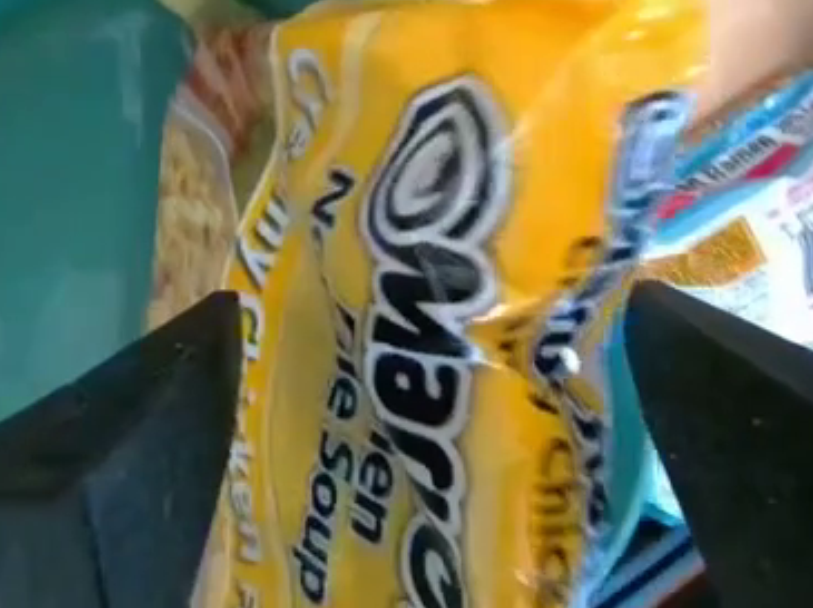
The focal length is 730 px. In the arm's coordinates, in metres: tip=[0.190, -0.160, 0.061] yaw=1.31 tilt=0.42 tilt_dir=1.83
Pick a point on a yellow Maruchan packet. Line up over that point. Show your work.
Yellow Maruchan packet: at (515, 154)
Going straight down, the gripper lands at: (423, 334)
Offset right in the picture ≈ -0.005 m (as if seen from straight overhead; perspective puts the point's pixel right of the landing spot)
Offset up in the picture ≈ 0.030 m
Picture right, in the arm's axes = (cos(yaw), sin(yaw)) = (cos(1.31), sin(1.31)) = (0.258, 0.966)
Picture up, in the arm's axes = (-sin(yaw), cos(yaw)) = (-0.966, 0.258)
Move = offset right × picture right + offset up × picture up = -0.005 × (0.258, 0.966) + 0.030 × (-0.966, 0.258) = (-0.030, 0.003) m
Goal = tip + move = (0.190, -0.160) + (-0.030, 0.003) = (0.160, -0.157) m
Distance to move = √((-0.030)² + 0.003²) = 0.030 m
Lined up before moving (within 0.02 m)? 0.030 ≥ 0.02, so no
